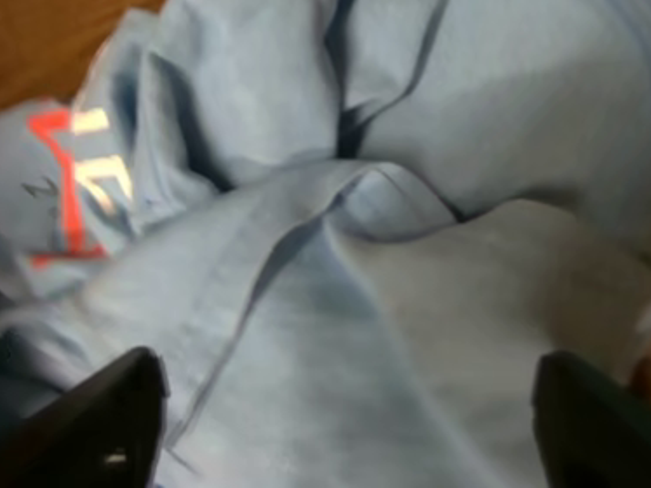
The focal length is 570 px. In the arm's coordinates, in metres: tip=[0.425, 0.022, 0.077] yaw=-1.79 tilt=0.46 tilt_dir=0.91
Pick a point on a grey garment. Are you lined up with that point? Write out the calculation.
Grey garment: pixel (397, 171)
Where the gripper would land: (420, 283)
Error right in the image ≈ -0.016 m
Error up in the image ≈ 0.019 m
Image right, in the arm's axes = (cos(yaw), sin(yaw)) = (cos(-1.79), sin(-1.79)) = (-0.217, -0.976)
Image up, in the arm's axes = (-sin(yaw), cos(yaw)) = (0.976, -0.217)
Move = error right * image right + error up * image up = -0.016 * (-0.217, -0.976) + 0.019 * (0.976, -0.217) = (0.022, 0.011) m
Target = tip + move = (0.425, 0.022) + (0.022, 0.011) = (0.447, 0.033) m
Distance to move = sqrt(0.022^2 + 0.011^2) = 0.025 m
Lined up (within 0.02 m)? 0.025 >= 0.02, so no
